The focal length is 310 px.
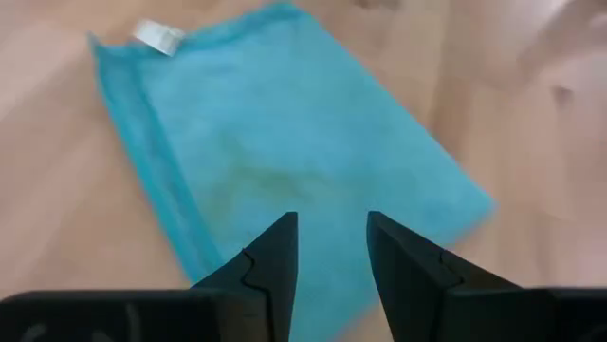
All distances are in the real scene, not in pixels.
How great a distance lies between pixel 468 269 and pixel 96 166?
0.178 m

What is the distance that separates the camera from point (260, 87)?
0.208m

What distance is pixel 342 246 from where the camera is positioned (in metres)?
0.157

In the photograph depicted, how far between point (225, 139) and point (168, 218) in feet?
0.184

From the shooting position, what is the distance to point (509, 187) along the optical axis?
0.633 feet

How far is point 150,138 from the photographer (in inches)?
6.88

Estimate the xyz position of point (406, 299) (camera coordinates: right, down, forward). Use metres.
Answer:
(0.025, 0.031, 0.075)

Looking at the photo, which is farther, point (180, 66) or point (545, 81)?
point (545, 81)

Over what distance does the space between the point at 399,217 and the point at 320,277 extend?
0.057 meters

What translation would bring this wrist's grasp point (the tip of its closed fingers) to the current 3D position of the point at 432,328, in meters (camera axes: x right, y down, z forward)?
(0.016, 0.013, -0.046)

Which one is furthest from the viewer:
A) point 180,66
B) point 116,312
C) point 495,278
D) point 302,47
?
point 302,47

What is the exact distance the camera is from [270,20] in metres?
0.245

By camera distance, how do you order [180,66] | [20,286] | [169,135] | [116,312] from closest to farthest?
[116,312]
[20,286]
[169,135]
[180,66]

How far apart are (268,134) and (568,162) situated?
0.682 feet

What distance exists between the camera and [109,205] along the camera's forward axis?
0.153 metres

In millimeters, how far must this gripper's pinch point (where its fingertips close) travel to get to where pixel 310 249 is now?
49

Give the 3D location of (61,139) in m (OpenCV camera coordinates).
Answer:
(-0.136, -0.019, 0.168)

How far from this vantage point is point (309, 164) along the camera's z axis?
0.595 feet

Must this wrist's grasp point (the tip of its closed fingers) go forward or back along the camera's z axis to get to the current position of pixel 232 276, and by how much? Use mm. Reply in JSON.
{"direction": "back", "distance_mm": 48}

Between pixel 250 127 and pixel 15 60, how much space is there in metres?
0.157

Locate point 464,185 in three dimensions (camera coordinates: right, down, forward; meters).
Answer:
(0.098, 0.007, 0.189)

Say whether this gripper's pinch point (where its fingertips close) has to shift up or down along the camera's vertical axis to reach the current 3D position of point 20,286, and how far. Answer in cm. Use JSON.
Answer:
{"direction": "down", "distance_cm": 2.9}

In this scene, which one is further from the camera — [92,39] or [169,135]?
[92,39]

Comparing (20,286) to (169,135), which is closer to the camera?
(20,286)

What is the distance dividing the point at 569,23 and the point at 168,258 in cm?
43.8

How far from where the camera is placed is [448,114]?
0.221 meters

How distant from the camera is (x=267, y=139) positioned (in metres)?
0.187
